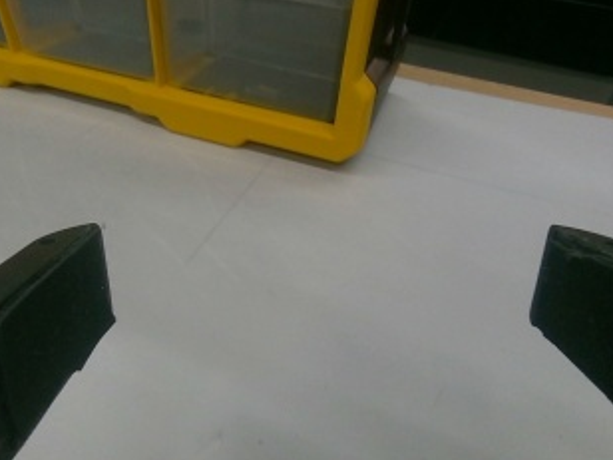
Query: Is the spot at pixel <592, 68> nearer the camera than the spot at pixel <186, 435>, or is it the reverse?
Result: The spot at pixel <186, 435>.
Query: Is the spot at pixel <488, 12> nearer the camera than the spot at pixel <241, 144>, or is it the reverse?
Result: The spot at pixel <241, 144>.
Query: Is the spot at pixel <114, 156> nearer the camera than the spot at pixel <367, 385>, or is it the reverse?
Result: The spot at pixel <367, 385>.
